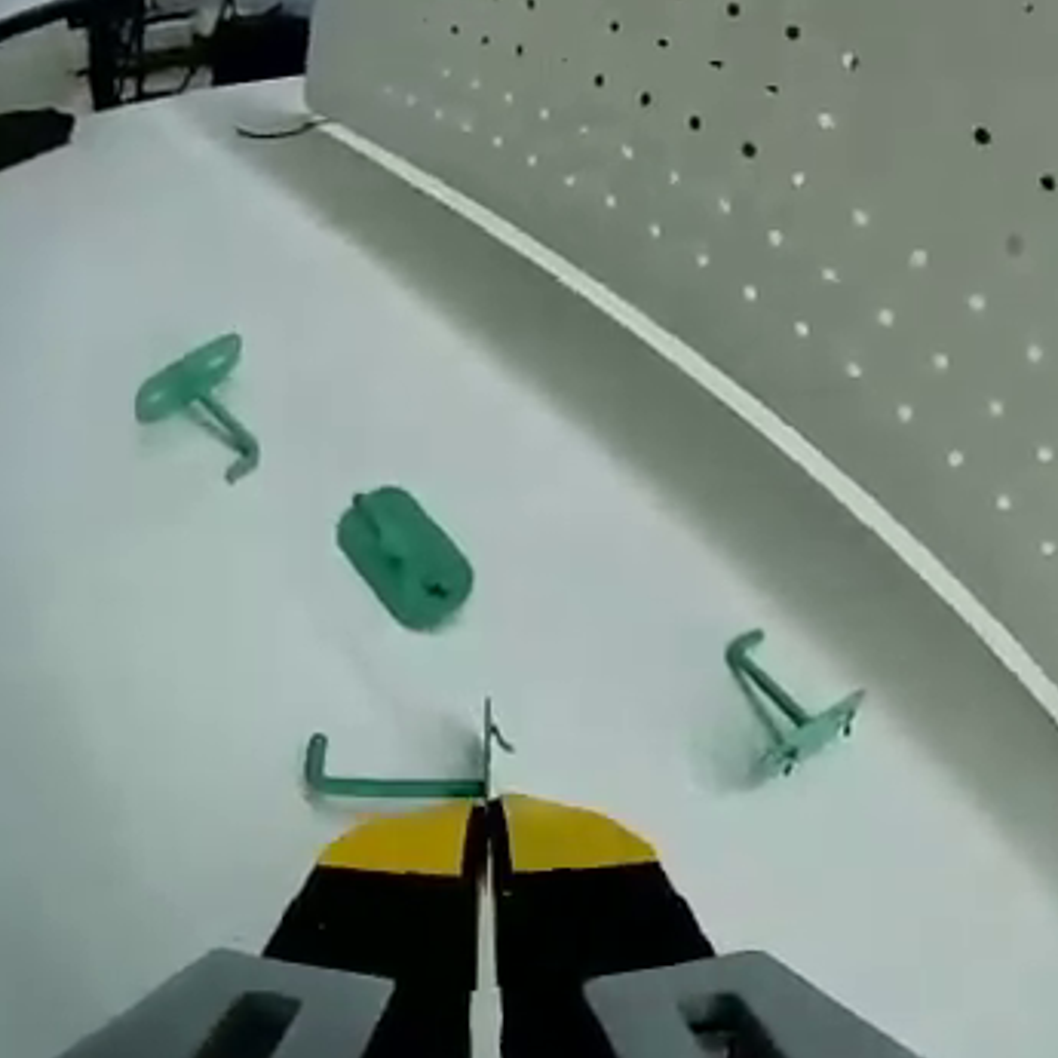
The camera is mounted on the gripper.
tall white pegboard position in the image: (970, 139)
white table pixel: (16, 752)
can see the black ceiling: N
